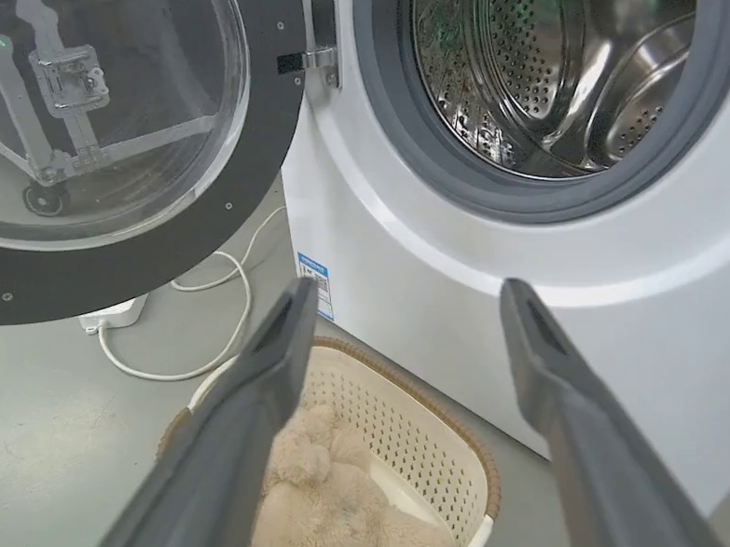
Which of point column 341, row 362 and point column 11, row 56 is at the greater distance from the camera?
point column 341, row 362
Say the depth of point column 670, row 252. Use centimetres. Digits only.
34.2
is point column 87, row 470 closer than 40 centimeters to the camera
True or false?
False
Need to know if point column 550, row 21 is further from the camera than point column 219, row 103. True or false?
True
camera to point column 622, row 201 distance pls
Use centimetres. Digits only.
35.8
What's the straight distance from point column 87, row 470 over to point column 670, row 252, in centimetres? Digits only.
69.9
